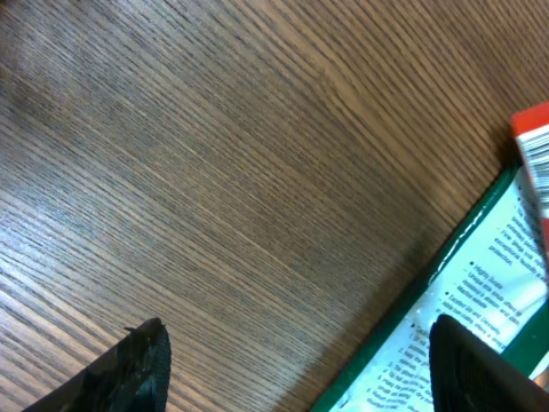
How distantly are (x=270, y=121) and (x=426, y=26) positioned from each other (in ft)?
0.22

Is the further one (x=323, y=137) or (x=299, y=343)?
(x=299, y=343)

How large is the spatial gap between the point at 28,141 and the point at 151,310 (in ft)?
0.24

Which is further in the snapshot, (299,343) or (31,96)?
(299,343)

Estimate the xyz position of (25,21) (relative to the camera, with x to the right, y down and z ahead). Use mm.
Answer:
(-78, -58, 124)

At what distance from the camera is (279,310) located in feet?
0.50

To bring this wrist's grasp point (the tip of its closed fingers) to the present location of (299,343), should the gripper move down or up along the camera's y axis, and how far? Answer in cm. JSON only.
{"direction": "down", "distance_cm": 2.5}

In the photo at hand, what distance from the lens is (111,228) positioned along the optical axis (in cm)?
14.2

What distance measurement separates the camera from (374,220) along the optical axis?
146 millimetres

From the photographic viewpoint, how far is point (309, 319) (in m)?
0.15

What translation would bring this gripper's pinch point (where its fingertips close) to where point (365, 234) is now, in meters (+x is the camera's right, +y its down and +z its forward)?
(0.029, -0.023, 0.052)

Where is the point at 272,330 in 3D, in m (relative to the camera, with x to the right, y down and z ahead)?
(0.000, 0.052, 0.156)

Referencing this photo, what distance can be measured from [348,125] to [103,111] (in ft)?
0.28

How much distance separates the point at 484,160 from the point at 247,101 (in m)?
0.10

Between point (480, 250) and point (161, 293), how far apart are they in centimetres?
12.6

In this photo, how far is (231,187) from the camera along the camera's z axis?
0.14m

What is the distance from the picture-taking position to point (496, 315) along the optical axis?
0.478 ft

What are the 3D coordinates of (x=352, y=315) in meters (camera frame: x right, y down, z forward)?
(0.034, 0.047, 0.156)

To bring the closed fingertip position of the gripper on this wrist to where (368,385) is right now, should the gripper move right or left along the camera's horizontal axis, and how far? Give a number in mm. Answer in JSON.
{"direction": "right", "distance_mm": 30}

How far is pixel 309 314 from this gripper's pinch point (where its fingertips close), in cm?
6.1

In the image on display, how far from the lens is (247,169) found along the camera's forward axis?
138 mm

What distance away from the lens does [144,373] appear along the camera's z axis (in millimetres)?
73

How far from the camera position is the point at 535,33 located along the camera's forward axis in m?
0.13

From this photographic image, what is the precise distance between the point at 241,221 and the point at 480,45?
111 mm
